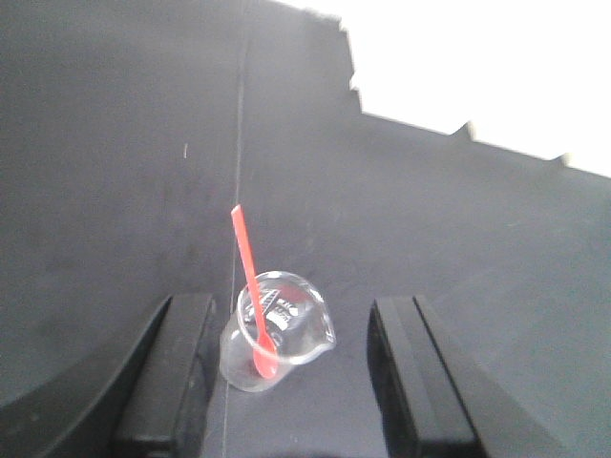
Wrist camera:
I'm wondering how far the surface at (x=479, y=295) is from the surface at (x=158, y=236). Report lengths in cm. Answer: 30.8
What's the distance to the surface at (x=559, y=125) from the camera position (cm)? Answer: 58.9
Tell me how far into the scene the surface at (x=153, y=228) sits, measured from the camera. Report lengths in cm. Answer: 37.6
Tell me whether the surface at (x=158, y=236) is closer to the camera than the surface at (x=468, y=407). Yes or no? Answer: No
